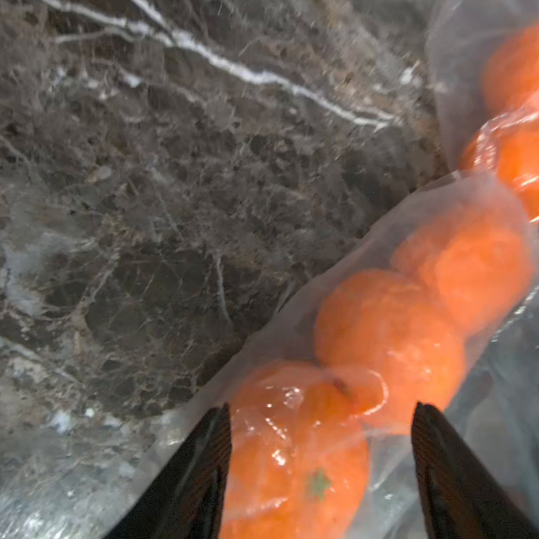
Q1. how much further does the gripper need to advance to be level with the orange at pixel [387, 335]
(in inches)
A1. Roughly 1.9 inches

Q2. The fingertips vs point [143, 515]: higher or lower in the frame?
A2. Higher

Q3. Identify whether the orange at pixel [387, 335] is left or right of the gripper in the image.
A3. Right

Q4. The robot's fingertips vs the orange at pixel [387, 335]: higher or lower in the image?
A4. Lower

